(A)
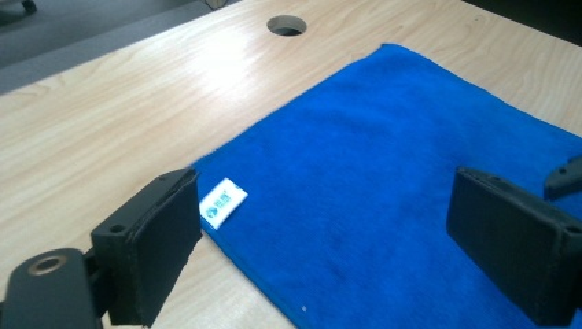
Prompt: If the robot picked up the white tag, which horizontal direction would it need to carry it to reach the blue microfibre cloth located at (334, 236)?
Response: right

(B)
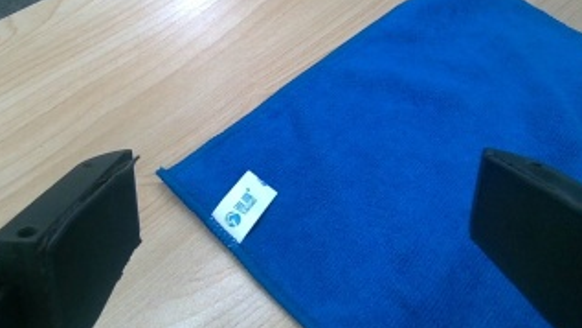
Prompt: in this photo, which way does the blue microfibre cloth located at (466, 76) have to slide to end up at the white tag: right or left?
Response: left

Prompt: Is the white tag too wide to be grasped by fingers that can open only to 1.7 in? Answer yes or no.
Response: No.

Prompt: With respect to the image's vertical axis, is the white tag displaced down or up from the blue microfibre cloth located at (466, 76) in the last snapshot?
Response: down

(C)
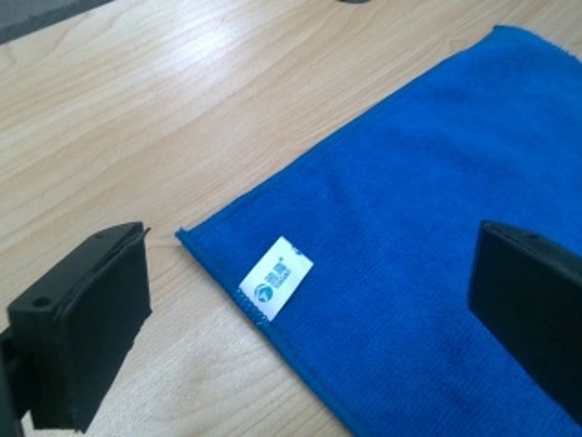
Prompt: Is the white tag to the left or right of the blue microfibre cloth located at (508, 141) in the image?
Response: left

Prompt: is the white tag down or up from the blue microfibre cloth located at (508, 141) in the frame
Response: down

